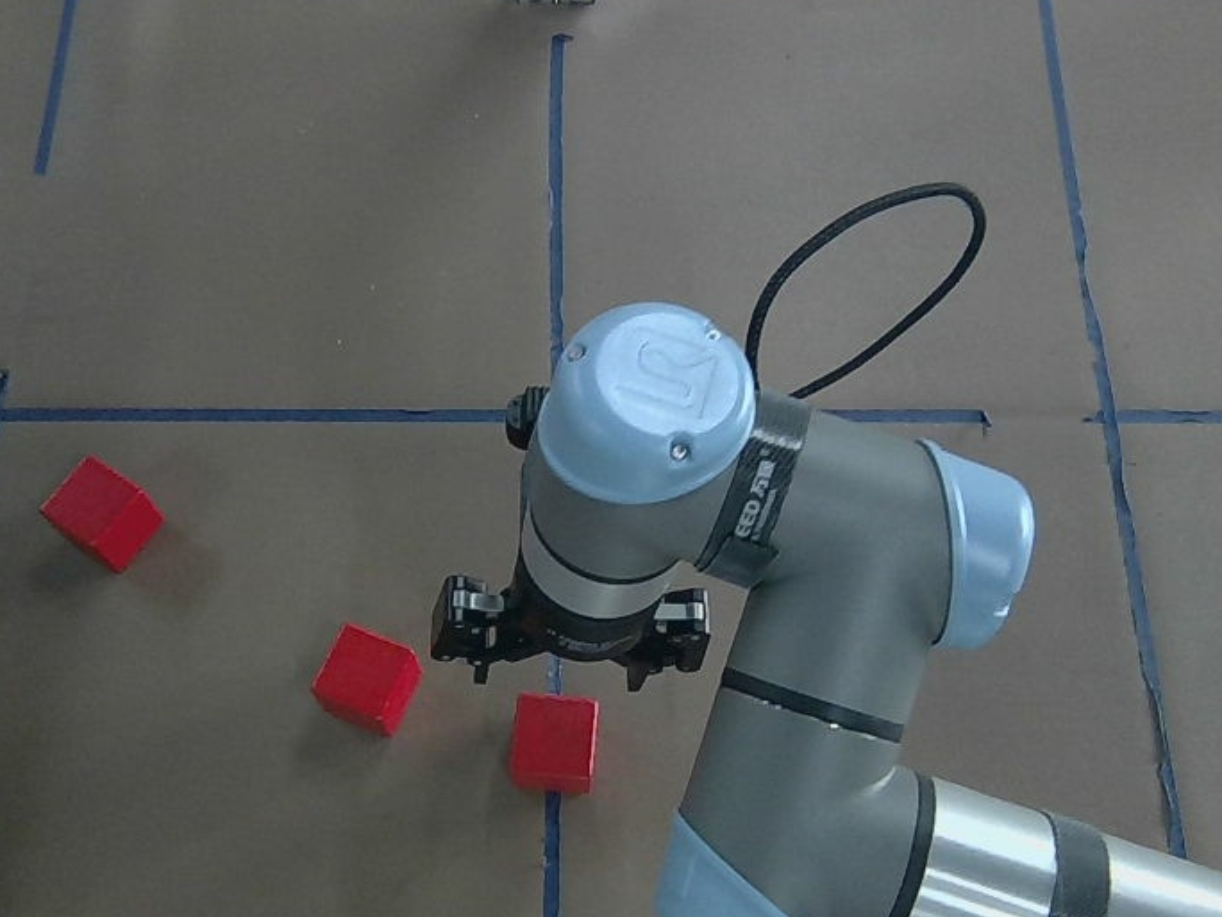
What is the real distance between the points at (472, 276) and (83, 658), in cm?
38.9
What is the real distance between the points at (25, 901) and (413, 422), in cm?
40.1
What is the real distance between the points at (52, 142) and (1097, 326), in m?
0.812
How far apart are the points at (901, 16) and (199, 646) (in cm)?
74.9
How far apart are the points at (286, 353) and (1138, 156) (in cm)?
67.7
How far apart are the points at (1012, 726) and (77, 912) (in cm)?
60.5
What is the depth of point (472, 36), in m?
1.020
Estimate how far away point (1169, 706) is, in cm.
82.4
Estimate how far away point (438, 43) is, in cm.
101.9
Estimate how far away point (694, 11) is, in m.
1.028
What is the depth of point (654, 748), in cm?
81.4
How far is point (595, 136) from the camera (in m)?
0.985
